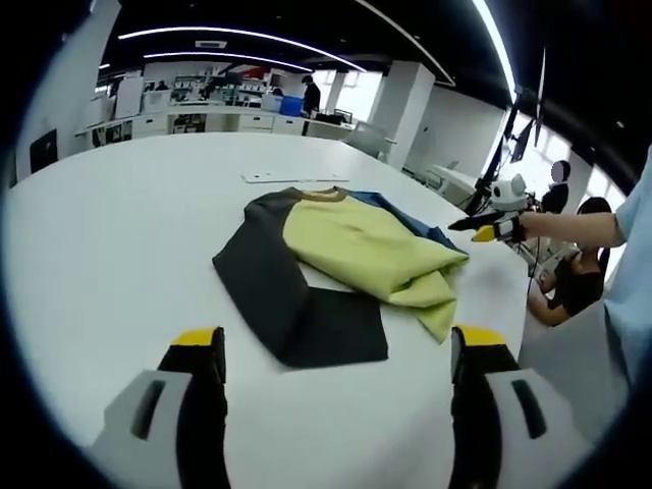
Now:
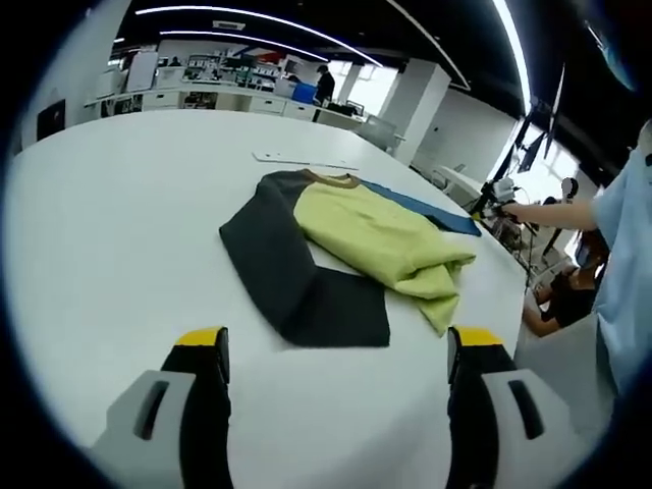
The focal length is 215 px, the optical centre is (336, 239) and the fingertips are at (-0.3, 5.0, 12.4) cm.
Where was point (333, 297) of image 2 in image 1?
[328, 317]
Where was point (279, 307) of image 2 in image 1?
[275, 332]
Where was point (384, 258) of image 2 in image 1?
[376, 271]
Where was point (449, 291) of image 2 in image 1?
[446, 297]
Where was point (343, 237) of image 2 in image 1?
[334, 254]
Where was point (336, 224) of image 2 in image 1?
[326, 241]
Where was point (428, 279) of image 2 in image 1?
[423, 287]
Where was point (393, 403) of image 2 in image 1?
[395, 413]
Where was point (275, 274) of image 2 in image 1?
[269, 299]
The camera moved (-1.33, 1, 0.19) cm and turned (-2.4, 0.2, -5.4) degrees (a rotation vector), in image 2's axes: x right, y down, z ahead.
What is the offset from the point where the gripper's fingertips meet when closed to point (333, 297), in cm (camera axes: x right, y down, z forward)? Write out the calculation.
Same point in image 1: (328, 317)
Lens distortion: too large to triangulate
Depth ≈ 20.5 cm
Right of the camera ≈ -0.3 cm
Down from the camera ≈ 5.7 cm
From the fingertips = (right, down, depth) − fingertips = (-0.3, 5.7, 20.5) − (-0.3, 5.0, 12.4) = (0.0, 0.7, 8.1) cm
Between the fingers? no
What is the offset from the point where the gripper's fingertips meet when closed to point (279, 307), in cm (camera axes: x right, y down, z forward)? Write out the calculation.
Same point in image 1: (275, 332)
Lens distortion: too large to triangulate
Depth ≈ 16.6 cm
Right of the camera ≈ -4.6 cm
Down from the camera ≈ 5.6 cm
From the fingertips = (right, down, depth) − fingertips = (-4.6, 5.6, 16.6) − (-0.3, 5.0, 12.4) = (-4.3, 0.6, 4.2) cm
Between the fingers? no
